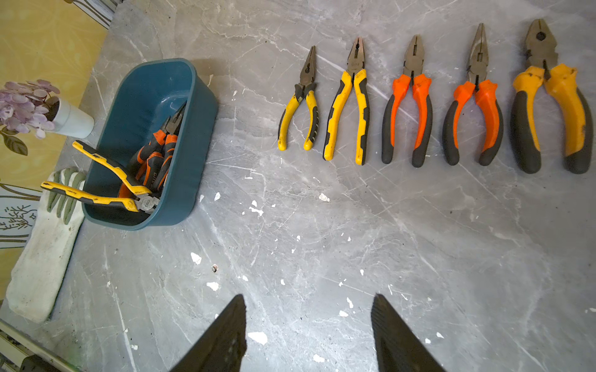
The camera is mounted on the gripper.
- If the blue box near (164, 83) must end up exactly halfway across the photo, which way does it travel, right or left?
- Right
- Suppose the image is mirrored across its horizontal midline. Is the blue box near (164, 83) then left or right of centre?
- Left
